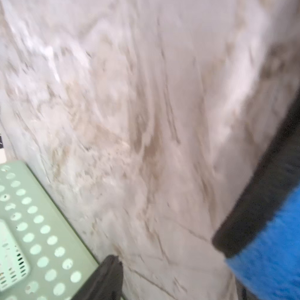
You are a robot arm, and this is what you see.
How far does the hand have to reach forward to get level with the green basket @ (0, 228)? 8.2 centimetres.
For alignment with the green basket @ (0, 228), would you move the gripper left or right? Left.
